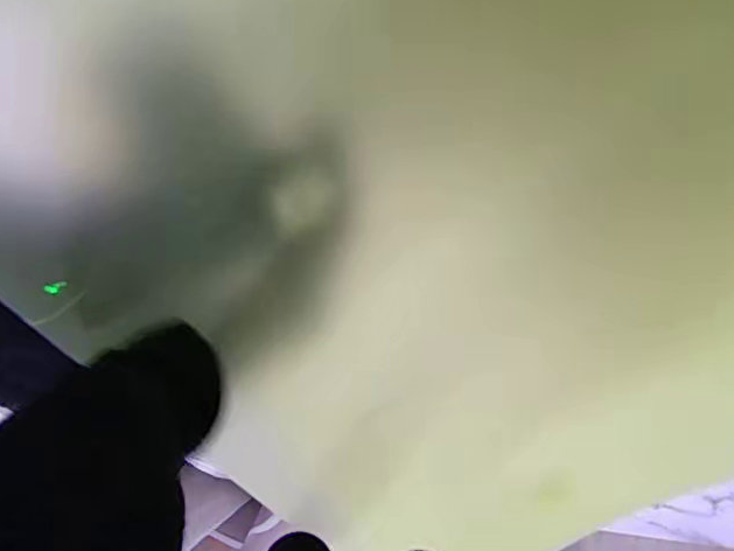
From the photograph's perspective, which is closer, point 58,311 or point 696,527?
point 58,311

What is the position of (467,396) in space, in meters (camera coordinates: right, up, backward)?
(0.028, -0.035, -0.189)

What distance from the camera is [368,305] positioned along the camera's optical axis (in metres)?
0.166

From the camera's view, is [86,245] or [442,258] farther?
[442,258]

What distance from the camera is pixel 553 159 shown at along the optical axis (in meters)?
0.148

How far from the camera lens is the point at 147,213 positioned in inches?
5.32

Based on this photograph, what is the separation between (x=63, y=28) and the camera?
0.111 m

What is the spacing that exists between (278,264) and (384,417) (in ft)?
0.206

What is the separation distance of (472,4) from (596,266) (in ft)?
0.232

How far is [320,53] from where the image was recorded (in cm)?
12.9

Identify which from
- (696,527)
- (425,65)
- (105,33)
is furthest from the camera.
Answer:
(696,527)

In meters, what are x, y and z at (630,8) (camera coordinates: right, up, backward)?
(0.049, 0.051, -0.132)

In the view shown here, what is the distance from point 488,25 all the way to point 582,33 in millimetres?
18

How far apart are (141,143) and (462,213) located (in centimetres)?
7.4

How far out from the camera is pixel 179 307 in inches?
5.91

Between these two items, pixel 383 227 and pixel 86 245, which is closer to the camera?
pixel 86 245

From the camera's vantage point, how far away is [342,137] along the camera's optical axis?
0.140m

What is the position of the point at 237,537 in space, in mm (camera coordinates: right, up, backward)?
(-160, -323, -761)

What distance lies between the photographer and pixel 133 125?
0.409ft

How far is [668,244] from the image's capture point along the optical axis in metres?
0.162

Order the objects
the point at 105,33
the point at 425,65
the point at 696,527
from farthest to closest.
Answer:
the point at 696,527 > the point at 425,65 > the point at 105,33

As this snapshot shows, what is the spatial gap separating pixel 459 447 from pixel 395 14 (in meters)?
0.129

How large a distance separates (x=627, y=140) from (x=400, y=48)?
0.053 meters
